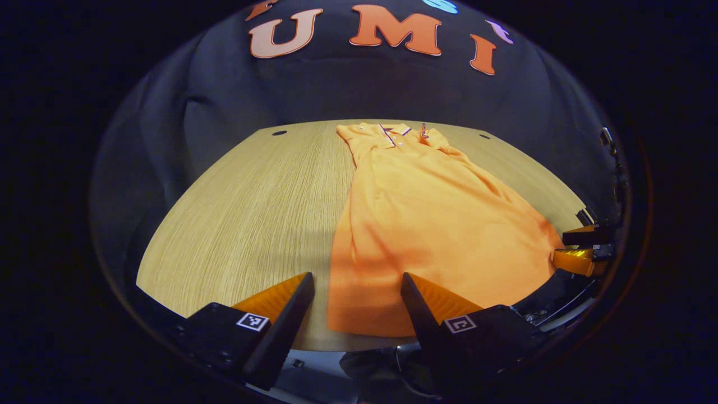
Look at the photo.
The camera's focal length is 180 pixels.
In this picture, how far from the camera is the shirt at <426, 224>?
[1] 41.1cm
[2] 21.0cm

2

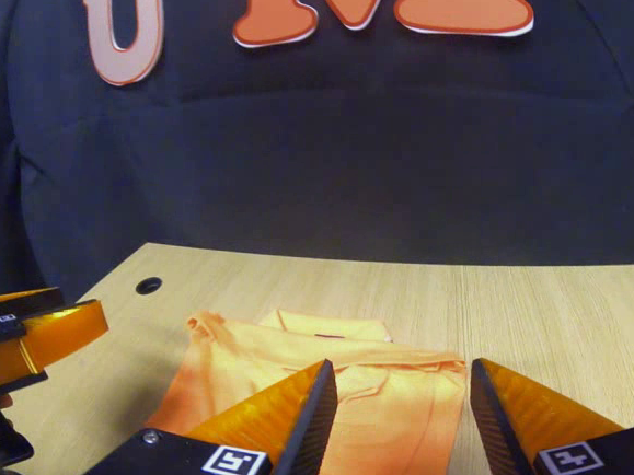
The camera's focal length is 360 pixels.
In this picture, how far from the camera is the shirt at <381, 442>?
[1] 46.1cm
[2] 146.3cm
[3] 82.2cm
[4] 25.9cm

4

